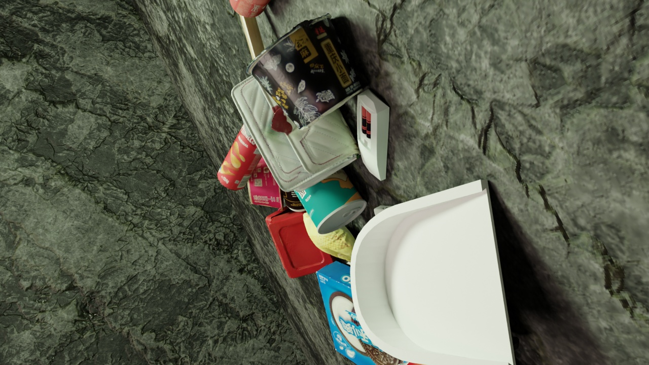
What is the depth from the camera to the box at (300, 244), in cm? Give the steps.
Opposite edges: (276, 211), (313, 273)
Actual size across the line of sight ≈ 17.6 cm
Apparent size = sqrt((313 - 276)^2 + (273 - 211)^2) = 72 px
Focal length ≈ 470 px
Distance from the camera = focal length * actual size / apparent size = 470 * 17.6 / 72 = 114.9 cm
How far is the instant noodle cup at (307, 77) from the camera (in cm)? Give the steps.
Opposite edges: (248, 74), (329, 15)
Actual size across the line of sight ≈ 13.7 cm
Apparent size = sqrt((329 - 248)^2 + (74 - 15)^2) = 100 px
Distance from the camera = focal length * actual size / apparent size = 470 * 13.7 / 100 = 64.4 cm
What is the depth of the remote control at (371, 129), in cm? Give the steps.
Opposite edges: (373, 93), (373, 175)
Actual size across the line of sight ≈ 11.6 cm
Apparent size = 175 - 93 = 82 px
Distance from the camera = focal length * actual size / apparent size = 470 * 11.6 / 82 = 66.5 cm
